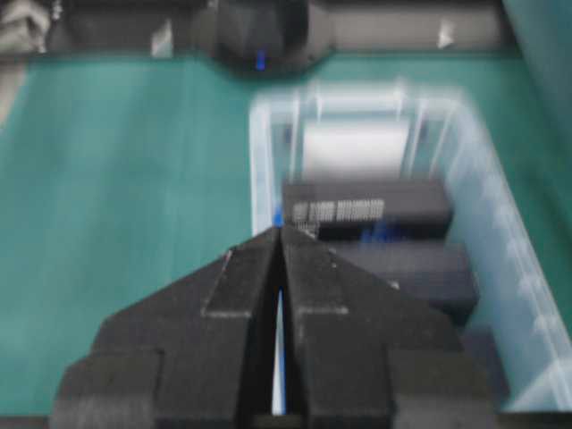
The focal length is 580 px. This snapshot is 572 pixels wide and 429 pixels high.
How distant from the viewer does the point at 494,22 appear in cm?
79.0

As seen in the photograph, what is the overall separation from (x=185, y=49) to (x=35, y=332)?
0.413m

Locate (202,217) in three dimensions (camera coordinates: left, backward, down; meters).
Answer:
(0.077, -0.559, -0.006)

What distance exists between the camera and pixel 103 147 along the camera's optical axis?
2.035ft

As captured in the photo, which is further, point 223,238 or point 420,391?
point 223,238

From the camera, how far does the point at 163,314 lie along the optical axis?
0.306 ft

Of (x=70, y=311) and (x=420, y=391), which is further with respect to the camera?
(x=70, y=311)

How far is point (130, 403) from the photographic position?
3.07 inches

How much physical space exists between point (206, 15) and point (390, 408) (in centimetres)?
76.7

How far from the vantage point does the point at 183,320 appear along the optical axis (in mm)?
91

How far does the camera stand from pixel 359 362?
0.262 ft

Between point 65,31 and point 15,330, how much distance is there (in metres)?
0.445

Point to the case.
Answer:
[260,152]

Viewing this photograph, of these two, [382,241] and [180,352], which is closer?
[180,352]

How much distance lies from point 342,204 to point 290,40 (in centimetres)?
34.9

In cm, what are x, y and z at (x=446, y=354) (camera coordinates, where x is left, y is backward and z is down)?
(-2.3, -8.0, 1.8)

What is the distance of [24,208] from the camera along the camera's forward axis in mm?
565

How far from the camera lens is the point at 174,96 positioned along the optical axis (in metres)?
0.680
